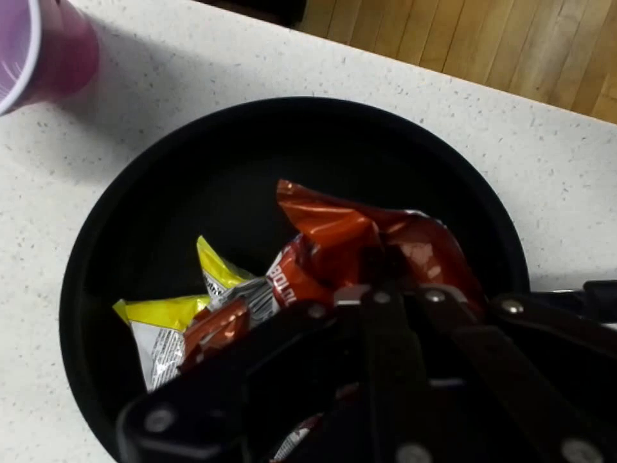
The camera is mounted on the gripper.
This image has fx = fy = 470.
Input: From the camera, how far is the folded red-orange bag at (340, 238) in inches? Tell me briefly.
Output: Around 6.4 in.
Input: From the camera, how far is the pan at (293, 128) in inches? Tell me briefly.
Output: Around 11.1 in.
Input: From the camera, how far is the yellow-and-silver bag at (171, 312) in inches? Tell me briefly.
Output: Around 11.9 in.
Input: From the camera, how far is the spot at pixel (518, 220) in inches? Tell me briefly.
Output: Around 13.3 in.
Input: From the camera, how far is the spot at pixel (292, 35) in inches? Tell me briefly.
Output: Around 11.5 in.
Input: From the camera, how far is the spot at pixel (377, 325) in inches? Tell me briefly.
Output: Around 4.2 in.
